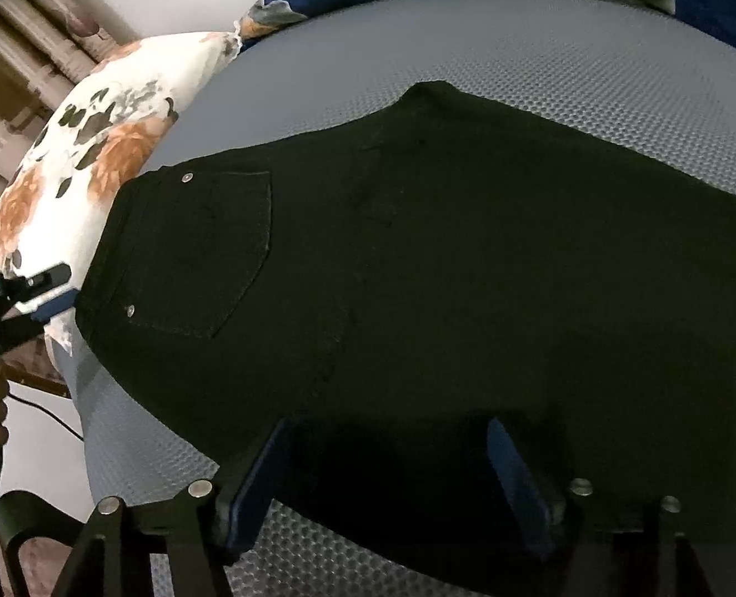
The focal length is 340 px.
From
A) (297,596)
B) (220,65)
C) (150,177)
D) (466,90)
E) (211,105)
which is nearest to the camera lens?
(297,596)

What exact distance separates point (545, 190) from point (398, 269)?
8.0cm

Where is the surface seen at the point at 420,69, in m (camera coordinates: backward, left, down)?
(-0.227, -0.039, -0.185)

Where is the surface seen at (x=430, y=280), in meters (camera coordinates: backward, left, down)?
(-0.144, -0.027, -0.008)

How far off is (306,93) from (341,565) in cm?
34.7

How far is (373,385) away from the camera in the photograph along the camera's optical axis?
0.437 feet

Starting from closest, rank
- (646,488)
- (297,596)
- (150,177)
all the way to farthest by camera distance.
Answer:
(646,488), (297,596), (150,177)

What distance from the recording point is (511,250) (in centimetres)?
13.6

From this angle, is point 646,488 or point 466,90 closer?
point 646,488

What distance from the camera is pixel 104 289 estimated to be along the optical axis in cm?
22.6

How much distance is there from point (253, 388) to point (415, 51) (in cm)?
29.3

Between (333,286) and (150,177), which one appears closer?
(333,286)

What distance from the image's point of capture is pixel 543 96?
0.560 feet

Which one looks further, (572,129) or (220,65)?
(220,65)

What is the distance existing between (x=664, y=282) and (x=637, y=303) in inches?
0.73

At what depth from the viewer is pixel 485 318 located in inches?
5.05

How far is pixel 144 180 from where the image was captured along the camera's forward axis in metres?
0.254

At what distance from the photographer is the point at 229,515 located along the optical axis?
0.060m

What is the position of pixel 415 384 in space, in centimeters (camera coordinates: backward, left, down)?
(-12.7, -1.8, 3.3)

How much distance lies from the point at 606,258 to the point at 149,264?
28.3 centimetres

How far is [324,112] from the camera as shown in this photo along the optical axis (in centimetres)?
24.4

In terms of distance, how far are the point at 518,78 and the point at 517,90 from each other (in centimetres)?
1.8

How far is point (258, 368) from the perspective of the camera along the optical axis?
0.515 feet
